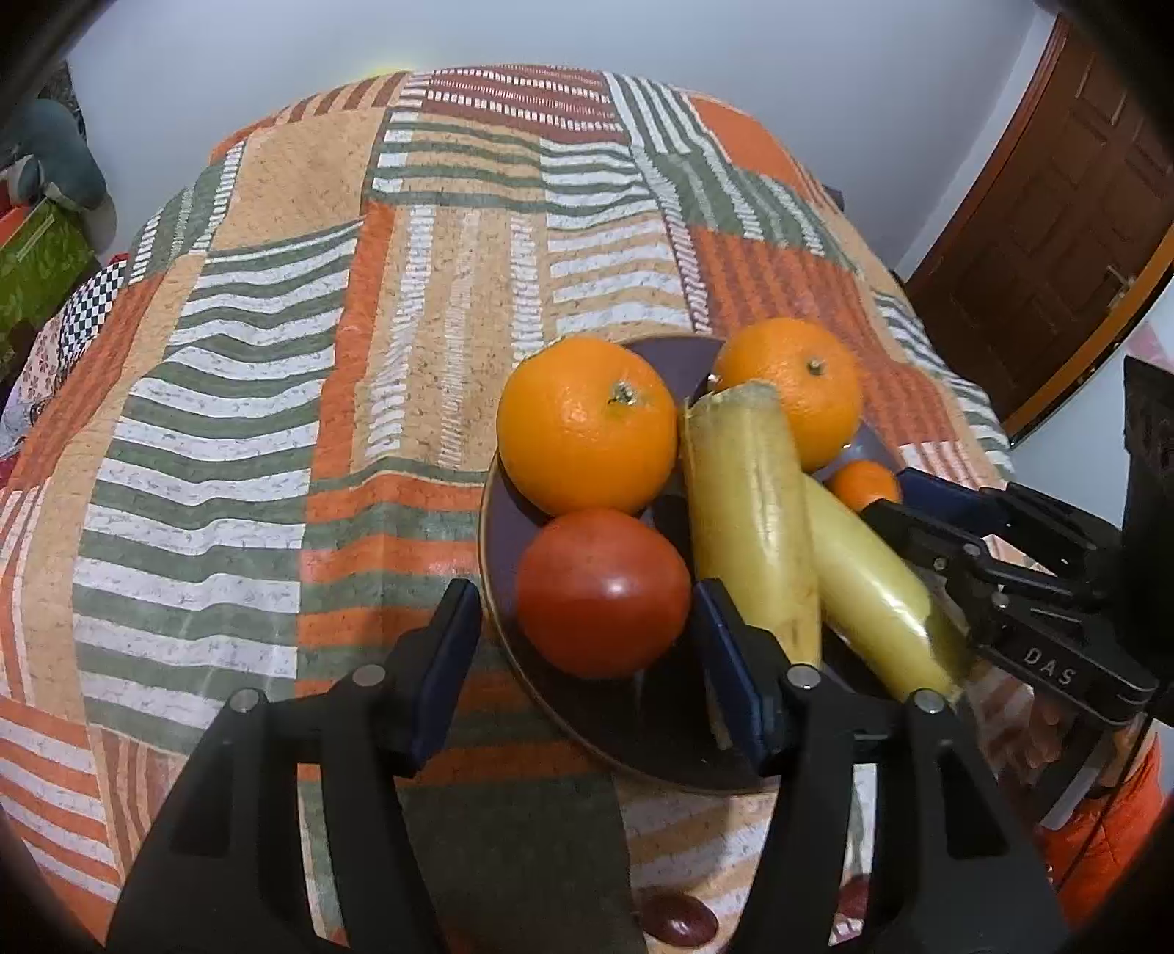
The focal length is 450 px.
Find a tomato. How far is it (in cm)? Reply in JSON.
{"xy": [601, 581], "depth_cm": 11.0}
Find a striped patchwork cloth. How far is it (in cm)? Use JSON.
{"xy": [246, 492], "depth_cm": 14.9}
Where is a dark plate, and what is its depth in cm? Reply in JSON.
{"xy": [650, 726], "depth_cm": 12.4}
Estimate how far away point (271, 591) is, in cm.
13.2
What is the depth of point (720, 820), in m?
0.116
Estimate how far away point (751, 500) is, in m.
0.120
